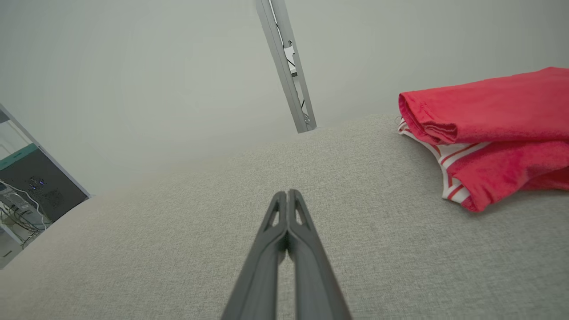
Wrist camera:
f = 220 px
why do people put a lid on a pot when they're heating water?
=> the lid keeps heat and steam in, so the water boils faster.
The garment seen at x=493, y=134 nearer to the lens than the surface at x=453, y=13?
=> Yes.
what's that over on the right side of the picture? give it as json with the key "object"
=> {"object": "folded red cloth with white stripes"}
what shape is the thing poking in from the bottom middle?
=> it's long and narrows to a blunt tip, a bit like a narrow wedge.
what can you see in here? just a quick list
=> red striped cloth, gripper fingers, metal post, grey surface, dark panel, wires
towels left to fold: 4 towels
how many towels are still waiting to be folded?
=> 4 towels
